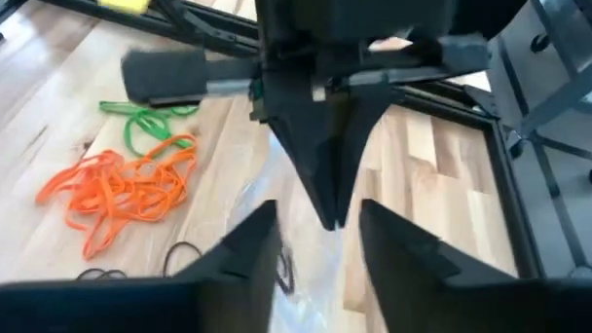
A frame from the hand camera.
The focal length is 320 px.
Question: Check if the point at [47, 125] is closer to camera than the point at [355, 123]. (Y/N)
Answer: N

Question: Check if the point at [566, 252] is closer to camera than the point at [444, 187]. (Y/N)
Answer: N

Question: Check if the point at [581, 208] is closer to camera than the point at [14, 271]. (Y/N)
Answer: N

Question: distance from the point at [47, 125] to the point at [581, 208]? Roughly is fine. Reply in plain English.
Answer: Measured point to point, the point at [47, 125] and the point at [581, 208] are 202 cm apart.

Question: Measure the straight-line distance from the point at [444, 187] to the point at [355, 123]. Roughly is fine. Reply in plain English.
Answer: The actual distance between the point at [444, 187] and the point at [355, 123] is close to 33 cm.

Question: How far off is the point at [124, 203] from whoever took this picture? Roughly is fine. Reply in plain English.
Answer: The z-distance from the camera to the point at [124, 203] is 32 cm.

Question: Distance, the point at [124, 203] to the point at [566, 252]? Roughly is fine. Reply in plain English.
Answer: The estimated distance from the point at [566, 252] to the point at [124, 203] is 171 cm.

